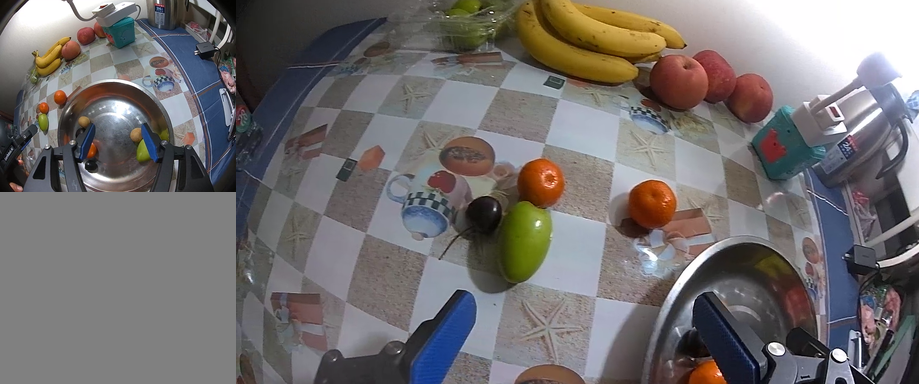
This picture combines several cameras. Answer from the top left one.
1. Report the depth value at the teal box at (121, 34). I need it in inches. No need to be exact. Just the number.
8
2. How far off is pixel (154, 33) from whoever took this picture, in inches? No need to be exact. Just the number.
9
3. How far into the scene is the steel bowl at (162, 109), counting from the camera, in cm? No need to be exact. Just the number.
14
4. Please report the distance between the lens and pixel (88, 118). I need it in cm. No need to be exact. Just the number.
20
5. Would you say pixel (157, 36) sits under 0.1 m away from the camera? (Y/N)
N.
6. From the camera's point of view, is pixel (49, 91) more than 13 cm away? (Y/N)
Y.
